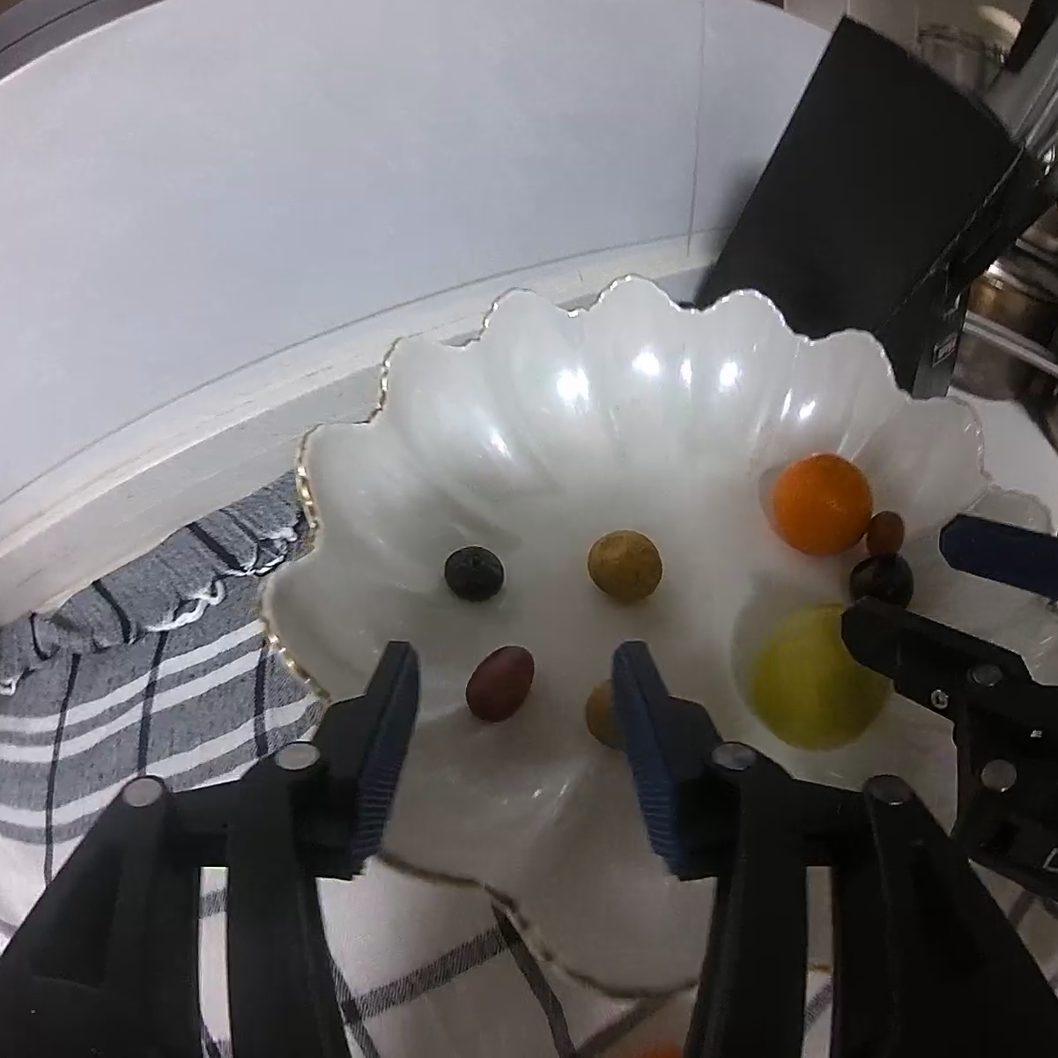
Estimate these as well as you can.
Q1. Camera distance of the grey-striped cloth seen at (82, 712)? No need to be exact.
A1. The grey-striped cloth seen at (82, 712) appears at a camera distance of 18 centimetres.

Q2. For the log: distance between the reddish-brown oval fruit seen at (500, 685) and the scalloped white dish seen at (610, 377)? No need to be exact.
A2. Straight-line distance, the reddish-brown oval fruit seen at (500, 685) to the scalloped white dish seen at (610, 377): 16 centimetres.

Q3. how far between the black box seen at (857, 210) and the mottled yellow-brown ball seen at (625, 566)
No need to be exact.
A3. From the black box seen at (857, 210) to the mottled yellow-brown ball seen at (625, 566) it is 21 centimetres.

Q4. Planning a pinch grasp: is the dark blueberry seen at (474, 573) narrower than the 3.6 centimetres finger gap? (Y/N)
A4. Y.

